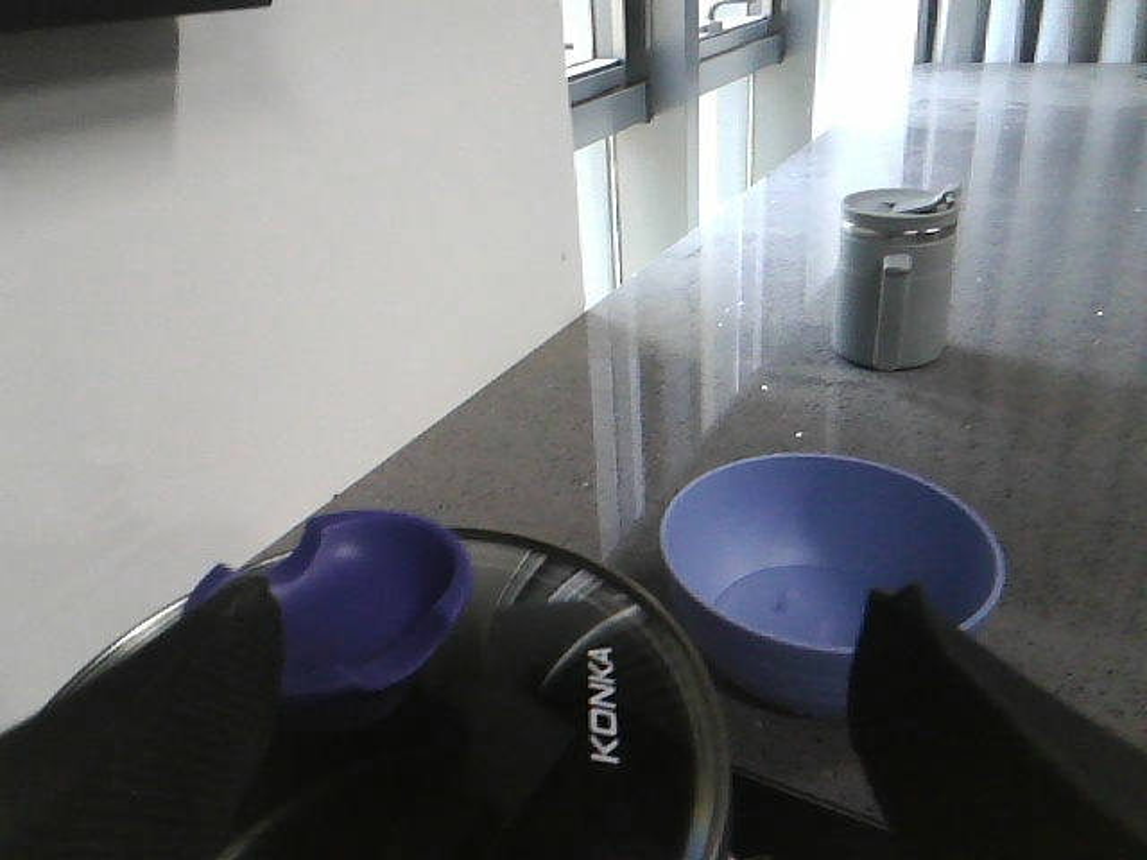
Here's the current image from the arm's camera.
To get the grey canister out of the picture by the longest sideways route, do I slide it right or left?
A: left B: right
A

Which half of the photo, left or right, would you crop off to get rid of the grey canister?
A: right B: left
A

